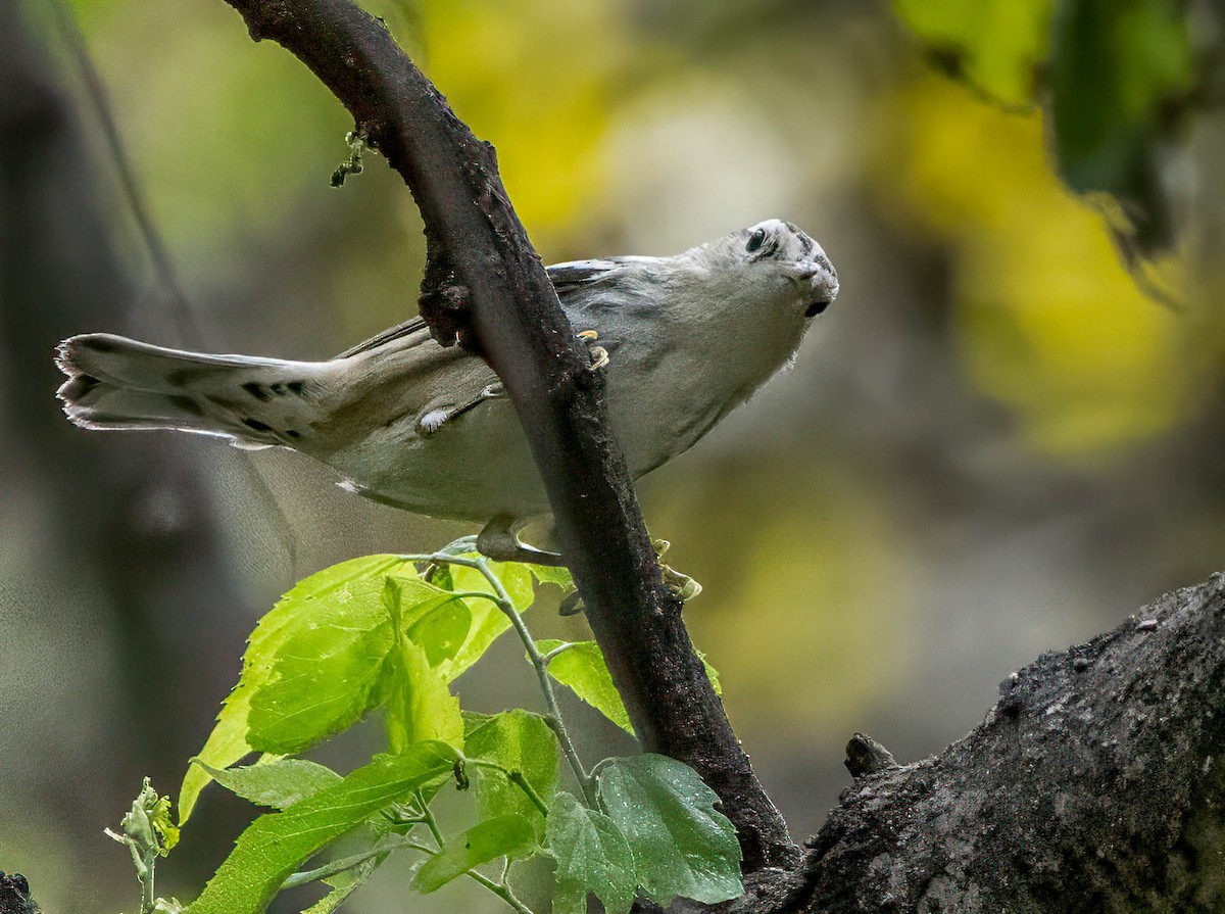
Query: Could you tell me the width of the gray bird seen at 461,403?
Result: Approximately 1.3 inches.
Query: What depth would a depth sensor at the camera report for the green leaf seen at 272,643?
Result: Approximately 8.7 inches.
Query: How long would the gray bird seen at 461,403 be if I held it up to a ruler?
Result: Approximately 5.0 inches.
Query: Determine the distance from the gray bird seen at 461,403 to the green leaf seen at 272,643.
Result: Approximately 2.6 inches.
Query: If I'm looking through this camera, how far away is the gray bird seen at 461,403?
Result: Approximately 10.8 inches.
